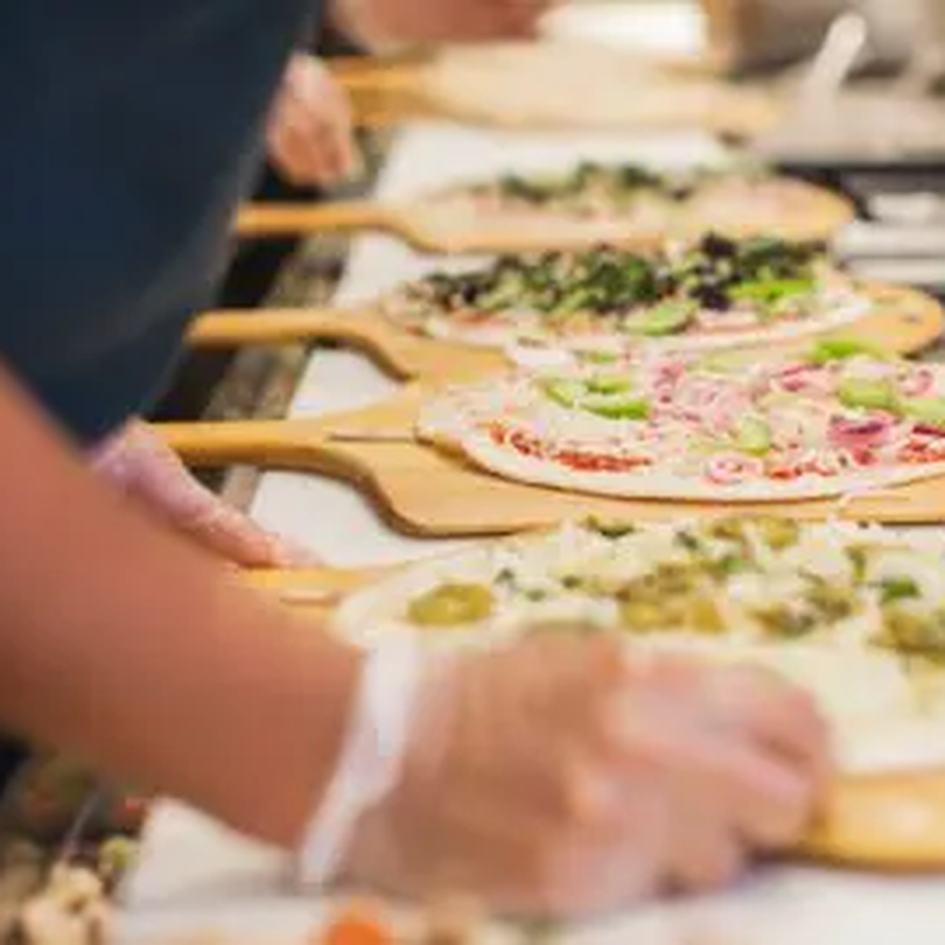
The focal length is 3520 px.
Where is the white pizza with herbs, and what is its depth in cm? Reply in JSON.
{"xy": [820, 624], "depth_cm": 133.5}
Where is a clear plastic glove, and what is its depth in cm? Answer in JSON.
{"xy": [561, 775], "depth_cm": 112.2}
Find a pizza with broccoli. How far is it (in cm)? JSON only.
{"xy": [638, 299], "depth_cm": 198.1}
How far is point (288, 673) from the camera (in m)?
1.129
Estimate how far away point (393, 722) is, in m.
1.134
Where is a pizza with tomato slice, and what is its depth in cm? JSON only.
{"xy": [736, 425], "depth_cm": 165.9}
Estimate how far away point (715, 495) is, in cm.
155.5
